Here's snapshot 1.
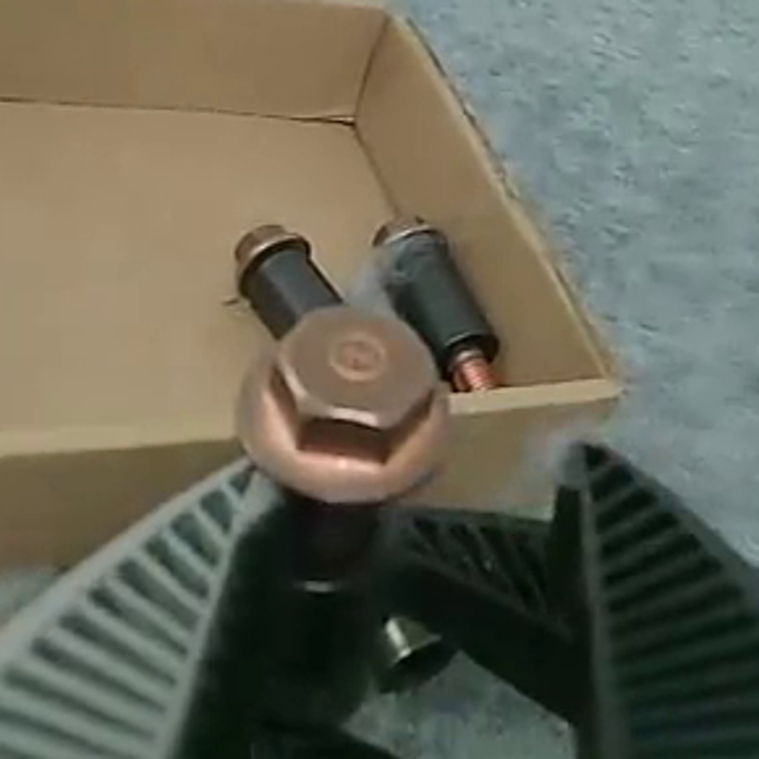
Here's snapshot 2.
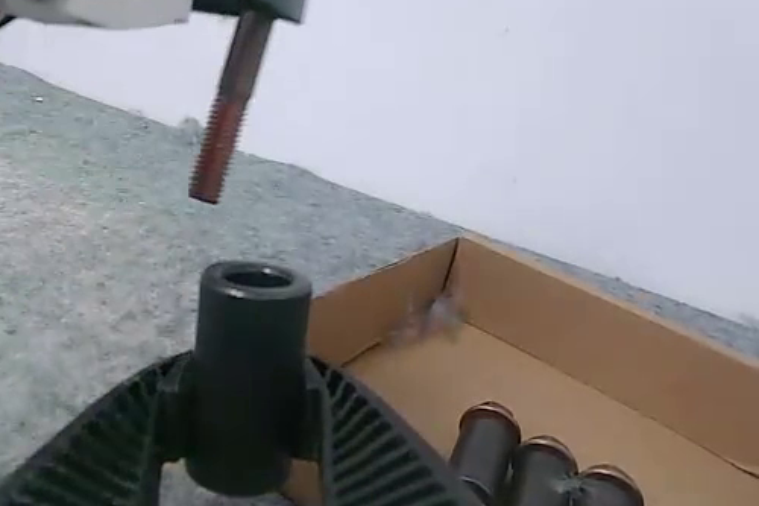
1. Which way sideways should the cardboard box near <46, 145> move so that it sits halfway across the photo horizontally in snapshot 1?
Right
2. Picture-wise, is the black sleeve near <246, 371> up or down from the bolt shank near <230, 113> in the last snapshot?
Down
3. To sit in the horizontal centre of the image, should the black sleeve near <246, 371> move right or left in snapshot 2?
Right
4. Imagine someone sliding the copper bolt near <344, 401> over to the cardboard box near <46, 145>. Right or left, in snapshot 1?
Left
